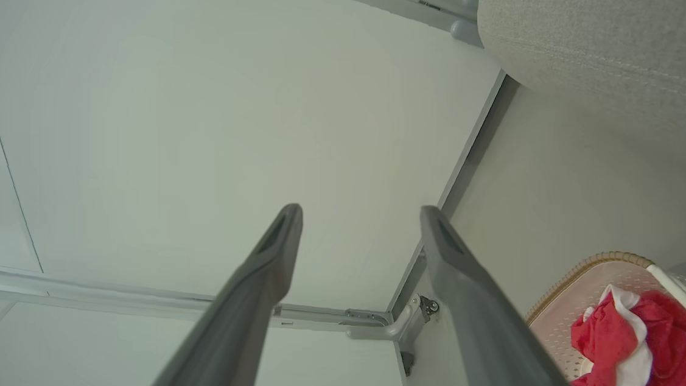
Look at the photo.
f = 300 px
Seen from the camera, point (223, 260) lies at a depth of 38.5 in.
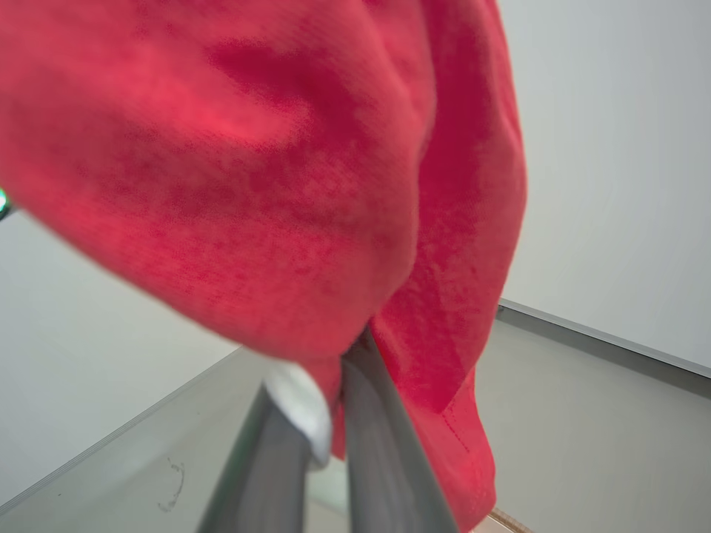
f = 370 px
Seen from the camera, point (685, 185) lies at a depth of 23.5 in.
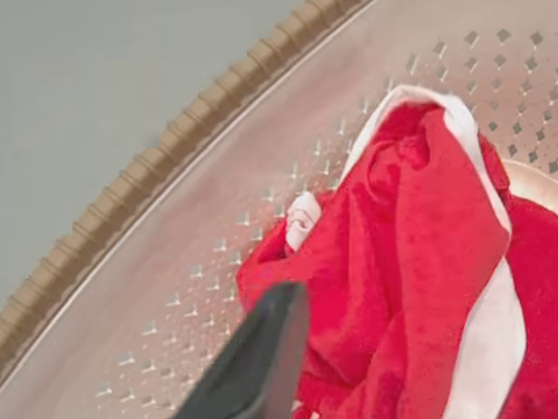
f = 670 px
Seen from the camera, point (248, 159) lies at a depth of 9.9 in.
